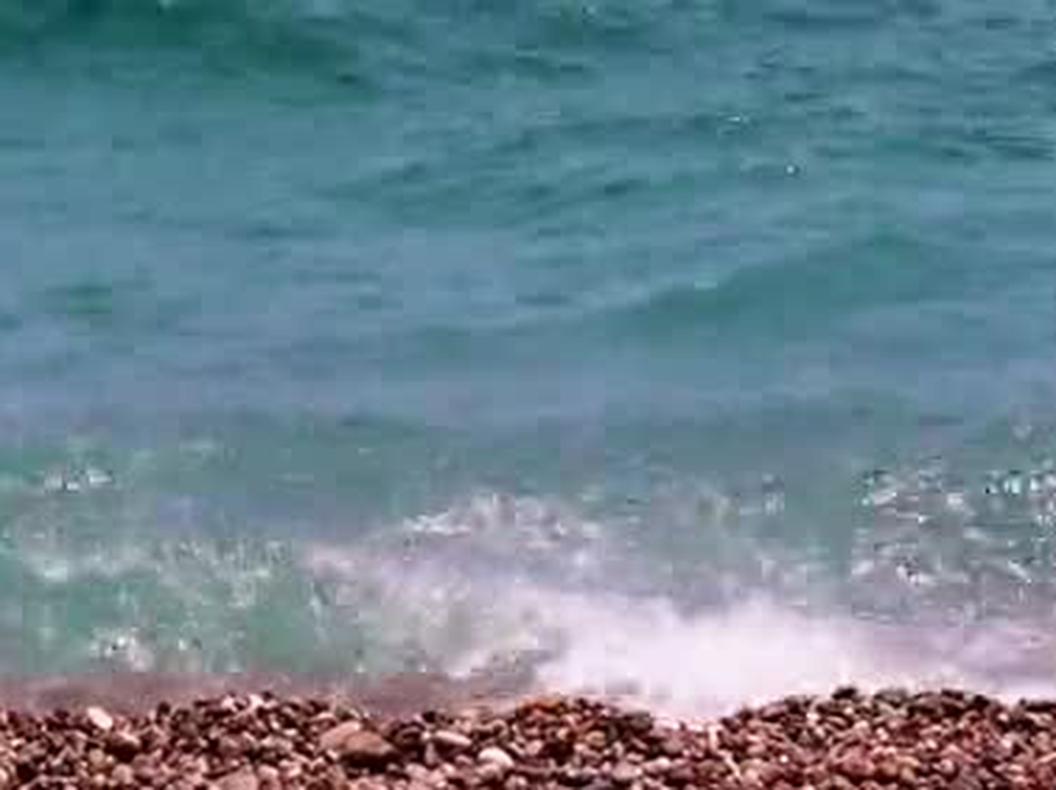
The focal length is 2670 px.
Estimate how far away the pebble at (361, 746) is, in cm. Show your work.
Opposite edges: (333, 750), (396, 750)
Actual span ~ 15.4 cm
Span in pixels = 396 - 333 = 63 px
Distance from the camera = focal length * actual span / span in pixels = 2670 * 15.4 / 63 = 652.7 cm
